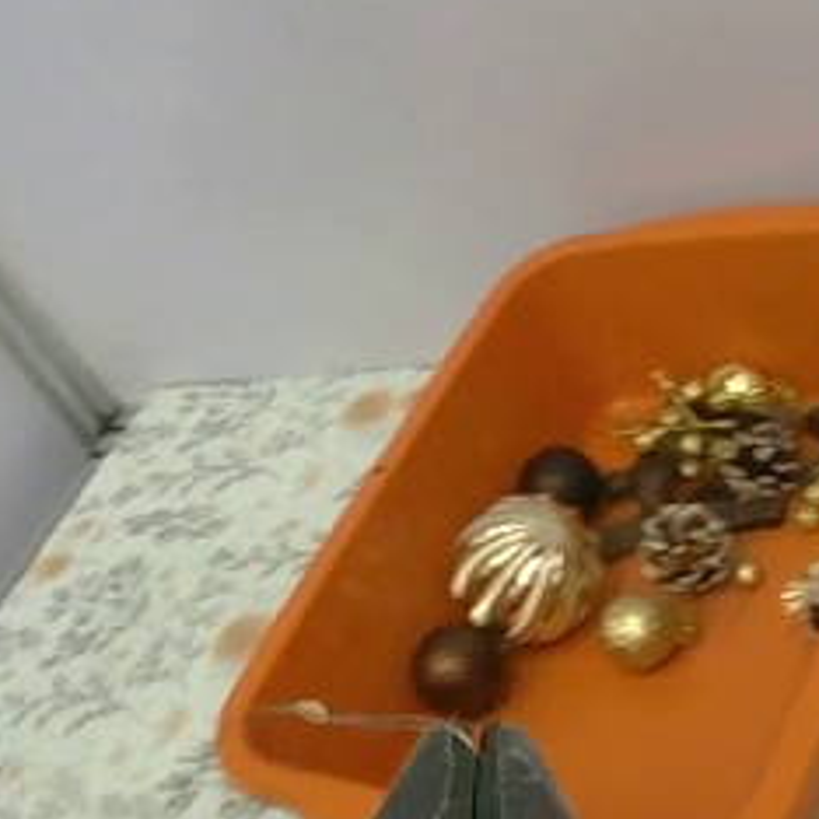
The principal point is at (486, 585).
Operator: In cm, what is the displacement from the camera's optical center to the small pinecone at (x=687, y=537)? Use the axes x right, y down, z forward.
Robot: (10.0, -2.4, 68.1)
